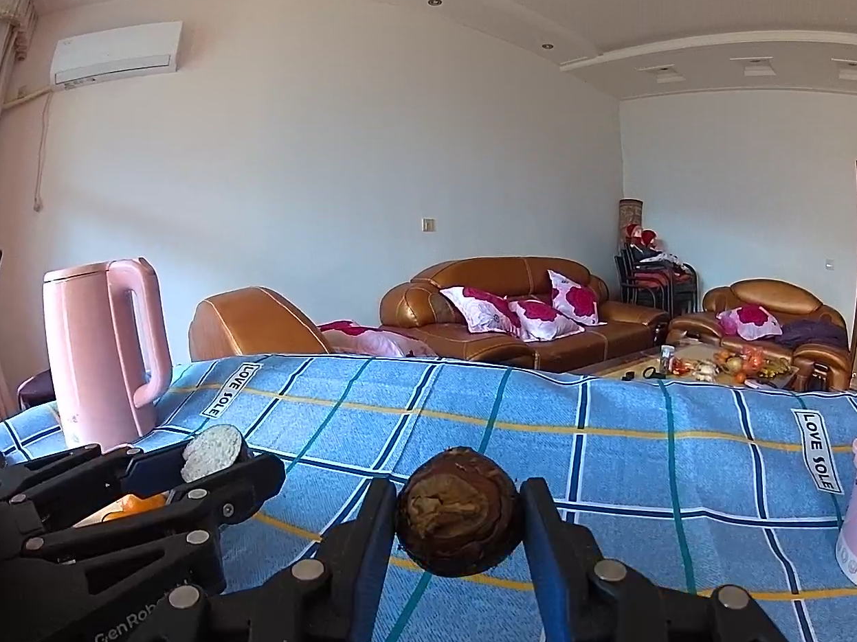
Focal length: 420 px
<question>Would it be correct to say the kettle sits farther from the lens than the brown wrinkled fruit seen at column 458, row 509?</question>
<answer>Yes</answer>
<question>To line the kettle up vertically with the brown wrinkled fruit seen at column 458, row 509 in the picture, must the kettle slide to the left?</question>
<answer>No</answer>
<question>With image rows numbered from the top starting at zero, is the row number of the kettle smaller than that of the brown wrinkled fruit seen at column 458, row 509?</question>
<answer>Yes</answer>
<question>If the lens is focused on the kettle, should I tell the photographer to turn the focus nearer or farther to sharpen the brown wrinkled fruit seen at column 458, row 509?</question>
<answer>Nearer</answer>
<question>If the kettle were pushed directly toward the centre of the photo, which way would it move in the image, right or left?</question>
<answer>Right</answer>
